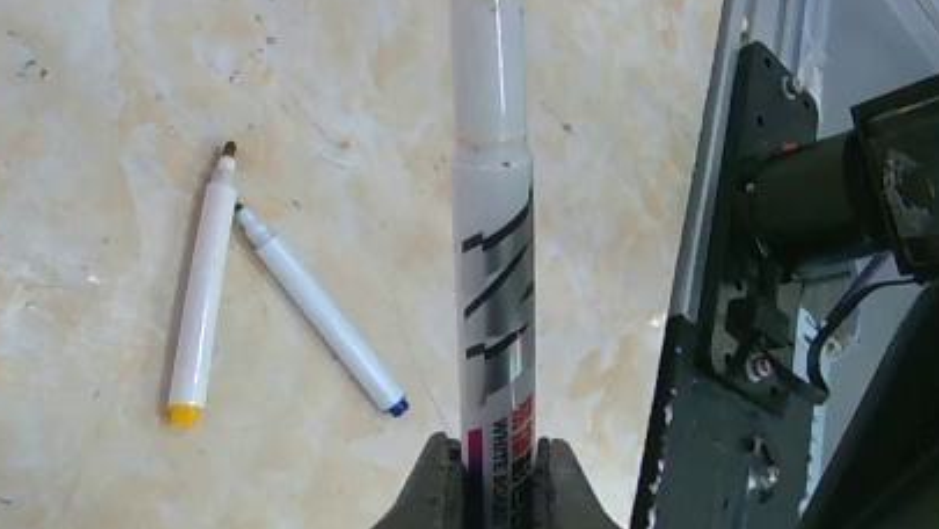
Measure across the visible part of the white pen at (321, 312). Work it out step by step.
True size ≈ 8.5 cm
Edge pixels: (237, 205), (402, 414)
Size in pixels = √((402 - 237)² + (414 - 205)²) = 266 px
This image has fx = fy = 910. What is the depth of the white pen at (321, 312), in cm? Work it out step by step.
Distance from the camera = focal length · true size / size in pixels = 910 · 8.5 / 266 = 29.1 cm
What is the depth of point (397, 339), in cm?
31.3
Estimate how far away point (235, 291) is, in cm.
27.3
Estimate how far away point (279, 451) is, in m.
0.28
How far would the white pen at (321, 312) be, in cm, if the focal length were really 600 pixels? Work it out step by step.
Distance from the camera = focal length · true size / size in pixels = 600 · 8.5 / 266 = 19.2 cm
